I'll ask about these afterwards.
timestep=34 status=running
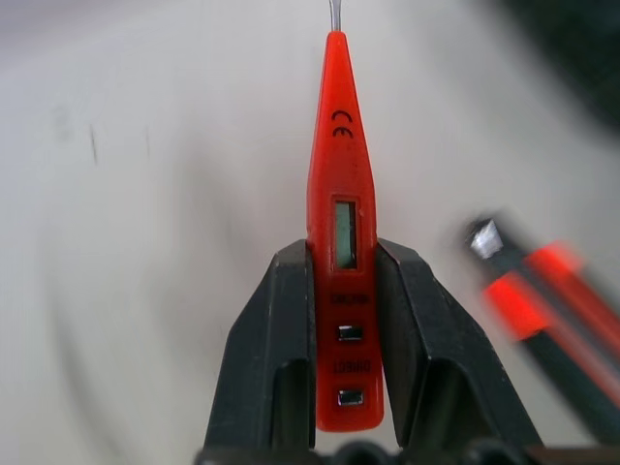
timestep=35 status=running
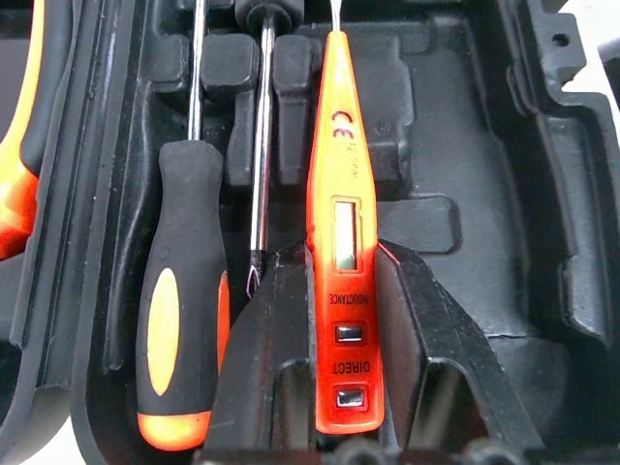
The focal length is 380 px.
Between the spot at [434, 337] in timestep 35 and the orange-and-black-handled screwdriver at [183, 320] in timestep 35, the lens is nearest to the spot at [434, 337] in timestep 35.
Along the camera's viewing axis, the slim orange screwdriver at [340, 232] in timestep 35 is 9.2 cm out.
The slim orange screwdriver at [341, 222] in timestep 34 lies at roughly 8.7 cm from the camera.
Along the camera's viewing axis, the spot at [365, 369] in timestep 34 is 8.3 cm out.
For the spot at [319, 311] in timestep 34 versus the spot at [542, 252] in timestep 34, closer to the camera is the spot at [319, 311] in timestep 34.
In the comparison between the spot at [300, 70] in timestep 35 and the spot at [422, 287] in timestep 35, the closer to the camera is the spot at [422, 287] in timestep 35.
